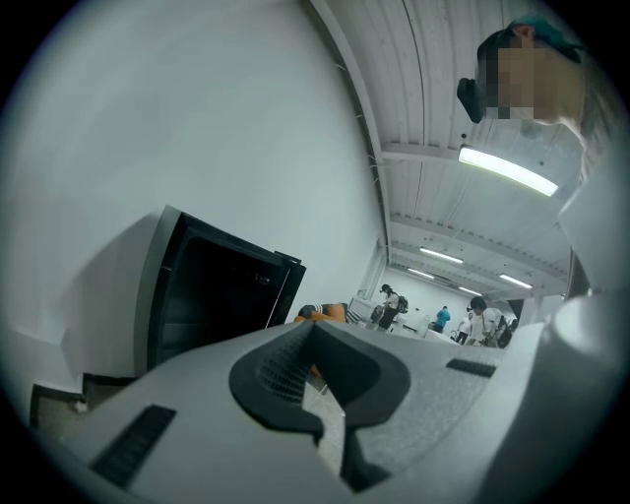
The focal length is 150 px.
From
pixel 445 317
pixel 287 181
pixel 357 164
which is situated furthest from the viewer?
pixel 445 317

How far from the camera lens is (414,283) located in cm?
545.2

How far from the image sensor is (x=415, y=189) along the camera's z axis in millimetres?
2098

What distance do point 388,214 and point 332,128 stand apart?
7.649ft

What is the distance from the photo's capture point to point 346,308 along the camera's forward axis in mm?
2580

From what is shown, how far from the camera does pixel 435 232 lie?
2628mm

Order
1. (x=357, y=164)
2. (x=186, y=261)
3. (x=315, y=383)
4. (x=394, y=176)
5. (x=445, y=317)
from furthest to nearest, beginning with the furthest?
(x=445, y=317), (x=394, y=176), (x=357, y=164), (x=315, y=383), (x=186, y=261)

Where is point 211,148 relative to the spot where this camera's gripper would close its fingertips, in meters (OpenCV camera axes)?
(-0.439, -0.486, 0.368)

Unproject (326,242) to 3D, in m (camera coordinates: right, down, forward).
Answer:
(0.125, -0.082, 1.484)

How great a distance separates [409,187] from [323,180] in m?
1.867

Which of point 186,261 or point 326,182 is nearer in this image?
point 186,261

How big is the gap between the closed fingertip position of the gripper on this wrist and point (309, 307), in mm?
1505

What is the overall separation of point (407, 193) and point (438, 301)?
5229mm

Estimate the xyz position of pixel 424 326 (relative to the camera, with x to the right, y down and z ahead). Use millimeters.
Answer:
(4494, 3070, 4830)

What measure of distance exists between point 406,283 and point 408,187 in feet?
15.877

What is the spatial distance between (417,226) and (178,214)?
3.647 meters

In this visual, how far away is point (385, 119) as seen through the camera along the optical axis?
1.268m

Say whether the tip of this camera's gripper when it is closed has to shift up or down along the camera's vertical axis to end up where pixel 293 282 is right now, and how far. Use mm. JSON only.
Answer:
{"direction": "down", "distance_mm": 53}

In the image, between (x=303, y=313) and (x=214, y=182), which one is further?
(x=303, y=313)

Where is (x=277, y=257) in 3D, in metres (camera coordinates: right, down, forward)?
(-0.116, 0.021, 0.462)

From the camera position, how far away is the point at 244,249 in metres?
0.351

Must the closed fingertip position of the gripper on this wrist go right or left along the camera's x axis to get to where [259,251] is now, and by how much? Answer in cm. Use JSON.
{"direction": "left", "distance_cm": 15.7}

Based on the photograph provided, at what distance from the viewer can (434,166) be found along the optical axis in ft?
4.948

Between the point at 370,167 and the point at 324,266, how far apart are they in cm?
158.0

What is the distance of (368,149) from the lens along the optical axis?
66.81 inches

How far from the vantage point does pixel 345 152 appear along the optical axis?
1.291 m

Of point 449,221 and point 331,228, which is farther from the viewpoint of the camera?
point 449,221
